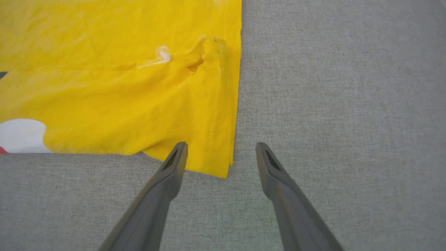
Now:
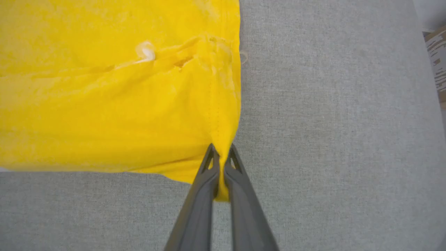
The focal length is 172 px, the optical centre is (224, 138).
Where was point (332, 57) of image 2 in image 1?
[377, 77]
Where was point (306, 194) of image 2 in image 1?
[368, 236]
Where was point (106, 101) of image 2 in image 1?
[141, 143]
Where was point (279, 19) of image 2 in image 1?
[315, 42]
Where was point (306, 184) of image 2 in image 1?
[366, 225]
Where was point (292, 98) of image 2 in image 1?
[340, 125]
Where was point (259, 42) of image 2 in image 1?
[296, 68]
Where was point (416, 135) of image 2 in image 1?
out of view
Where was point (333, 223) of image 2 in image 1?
out of view
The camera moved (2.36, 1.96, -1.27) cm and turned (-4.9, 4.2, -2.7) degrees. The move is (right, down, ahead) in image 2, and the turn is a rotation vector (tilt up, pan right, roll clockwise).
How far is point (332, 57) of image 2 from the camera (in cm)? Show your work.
Same point in image 1: (377, 77)
Lens distortion: too large to triangulate
Depth by eye ≈ 17.6 cm
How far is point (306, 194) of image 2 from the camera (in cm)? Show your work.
Same point in image 1: (368, 236)
Lens distortion: too large to triangulate
Depth by eye ≈ 15.6 cm
